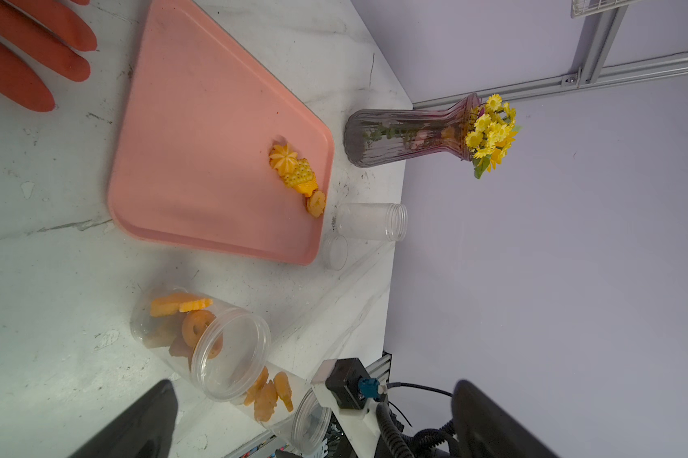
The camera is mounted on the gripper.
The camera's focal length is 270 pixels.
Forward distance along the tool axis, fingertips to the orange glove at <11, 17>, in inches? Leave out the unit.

6.0

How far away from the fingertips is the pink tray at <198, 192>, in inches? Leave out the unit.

10.3

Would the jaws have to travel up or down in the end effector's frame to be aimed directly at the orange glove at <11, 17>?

up

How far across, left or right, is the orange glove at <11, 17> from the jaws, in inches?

left: 7.6

